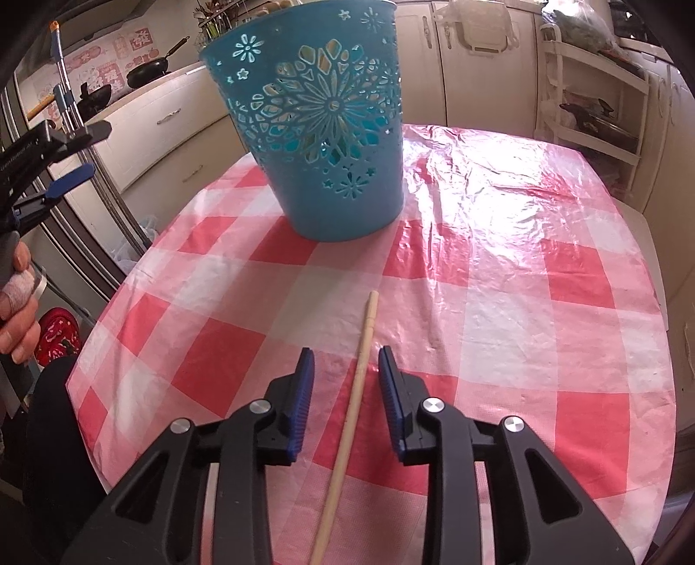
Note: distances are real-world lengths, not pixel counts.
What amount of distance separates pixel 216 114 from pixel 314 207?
1.39 m

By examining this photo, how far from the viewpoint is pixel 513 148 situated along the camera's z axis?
241 millimetres

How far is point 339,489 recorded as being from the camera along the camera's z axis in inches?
3.62

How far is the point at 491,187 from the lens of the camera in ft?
0.66

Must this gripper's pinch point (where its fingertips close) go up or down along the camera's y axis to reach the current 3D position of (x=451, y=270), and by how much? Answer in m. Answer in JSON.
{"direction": "up", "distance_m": 0.049}

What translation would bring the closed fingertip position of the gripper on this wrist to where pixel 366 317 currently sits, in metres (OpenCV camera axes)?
(0.010, -0.022, 0.017)

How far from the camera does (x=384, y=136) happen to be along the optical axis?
139 millimetres

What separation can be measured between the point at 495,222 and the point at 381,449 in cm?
17.0

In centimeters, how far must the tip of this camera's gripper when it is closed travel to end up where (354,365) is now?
0.3

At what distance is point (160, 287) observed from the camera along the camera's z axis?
0.21 meters

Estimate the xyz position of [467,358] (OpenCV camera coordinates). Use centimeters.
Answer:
(5.9, 3.3, 11.9)

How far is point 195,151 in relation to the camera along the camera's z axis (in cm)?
103.4

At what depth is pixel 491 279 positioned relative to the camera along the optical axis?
14.5 cm

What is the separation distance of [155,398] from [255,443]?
0.428ft

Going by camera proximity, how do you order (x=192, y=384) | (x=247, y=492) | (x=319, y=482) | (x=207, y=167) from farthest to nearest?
(x=207, y=167)
(x=192, y=384)
(x=319, y=482)
(x=247, y=492)

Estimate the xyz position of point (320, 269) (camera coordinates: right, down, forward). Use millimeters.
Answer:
(-18, -15, 180)

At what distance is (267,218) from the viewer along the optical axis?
237 millimetres

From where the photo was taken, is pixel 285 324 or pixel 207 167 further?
pixel 207 167

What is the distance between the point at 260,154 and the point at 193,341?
13.3cm

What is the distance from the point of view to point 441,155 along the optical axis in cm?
24.9

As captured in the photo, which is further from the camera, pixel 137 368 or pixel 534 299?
pixel 137 368

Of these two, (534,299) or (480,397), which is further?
(534,299)

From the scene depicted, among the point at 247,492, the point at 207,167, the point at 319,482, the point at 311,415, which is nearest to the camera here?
the point at 247,492

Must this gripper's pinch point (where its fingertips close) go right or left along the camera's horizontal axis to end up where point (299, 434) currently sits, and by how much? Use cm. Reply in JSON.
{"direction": "left", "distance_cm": 1.7}

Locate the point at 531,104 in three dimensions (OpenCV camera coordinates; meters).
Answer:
(0.681, -0.688, 0.622)

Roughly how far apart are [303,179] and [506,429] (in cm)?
15.9

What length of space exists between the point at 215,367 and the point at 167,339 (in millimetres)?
62
